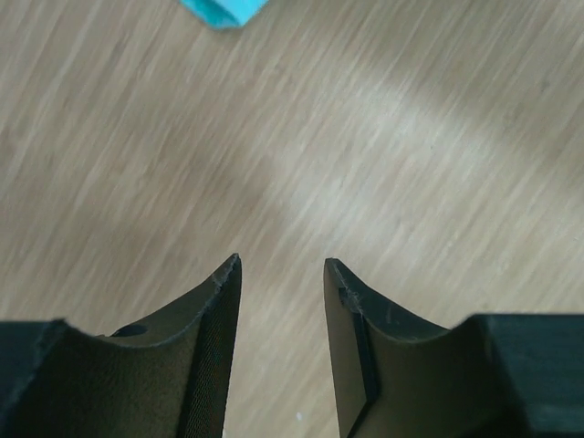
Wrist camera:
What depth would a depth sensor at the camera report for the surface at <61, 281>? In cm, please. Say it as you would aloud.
twenty-four centimetres
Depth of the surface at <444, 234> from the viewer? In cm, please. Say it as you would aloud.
twenty-seven centimetres
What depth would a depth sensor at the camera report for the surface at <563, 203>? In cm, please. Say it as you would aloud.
twenty-eight centimetres
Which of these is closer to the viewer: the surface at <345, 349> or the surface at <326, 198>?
the surface at <345, 349>
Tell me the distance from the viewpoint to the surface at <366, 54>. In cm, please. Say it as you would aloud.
twenty-four centimetres
